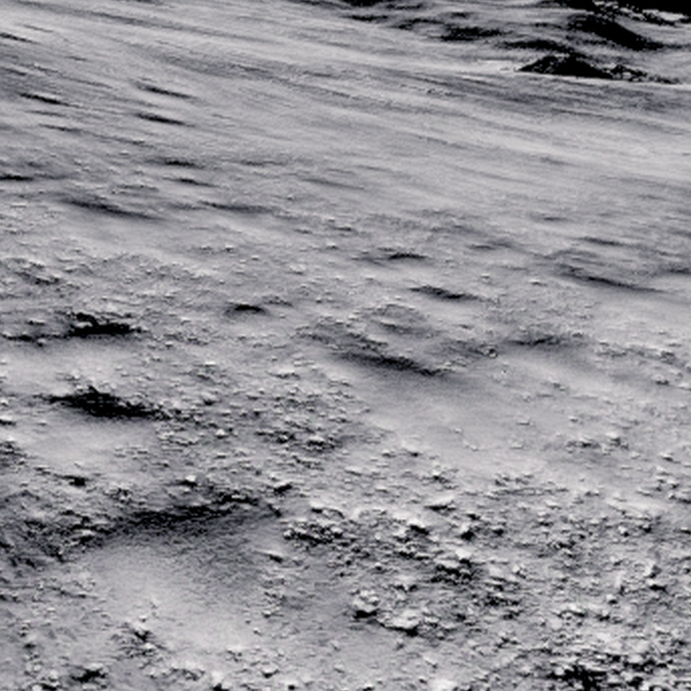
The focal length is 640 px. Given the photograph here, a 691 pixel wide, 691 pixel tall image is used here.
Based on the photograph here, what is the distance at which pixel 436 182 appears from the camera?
39.7 ft

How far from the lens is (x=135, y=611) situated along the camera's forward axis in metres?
2.61

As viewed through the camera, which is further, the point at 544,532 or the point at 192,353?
the point at 192,353

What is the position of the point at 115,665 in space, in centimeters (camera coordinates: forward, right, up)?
(234, -92, -130)

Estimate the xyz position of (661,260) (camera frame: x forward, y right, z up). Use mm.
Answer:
(9892, 4119, 1024)

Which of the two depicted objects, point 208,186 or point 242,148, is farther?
point 242,148

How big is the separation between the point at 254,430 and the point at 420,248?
476 centimetres

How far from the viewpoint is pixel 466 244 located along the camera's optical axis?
886 cm

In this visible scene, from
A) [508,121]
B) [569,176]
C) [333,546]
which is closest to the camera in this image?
[333,546]

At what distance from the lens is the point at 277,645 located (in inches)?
104

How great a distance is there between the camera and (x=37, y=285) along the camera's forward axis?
206 inches

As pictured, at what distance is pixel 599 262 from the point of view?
923 centimetres

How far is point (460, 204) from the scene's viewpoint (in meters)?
10.8

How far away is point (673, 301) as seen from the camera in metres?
8.27

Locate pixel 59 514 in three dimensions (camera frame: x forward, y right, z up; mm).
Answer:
(3005, -1455, -854)

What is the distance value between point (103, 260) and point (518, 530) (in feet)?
14.3

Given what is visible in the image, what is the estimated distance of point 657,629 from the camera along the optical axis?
3278 mm

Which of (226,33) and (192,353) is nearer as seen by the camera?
(192,353)

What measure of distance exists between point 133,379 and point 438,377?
7.89 feet

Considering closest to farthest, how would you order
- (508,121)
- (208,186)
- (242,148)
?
(208,186) → (242,148) → (508,121)

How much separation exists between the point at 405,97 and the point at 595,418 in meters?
19.7

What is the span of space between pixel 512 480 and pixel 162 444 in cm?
220

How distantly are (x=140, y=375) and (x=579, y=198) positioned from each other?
10.5m
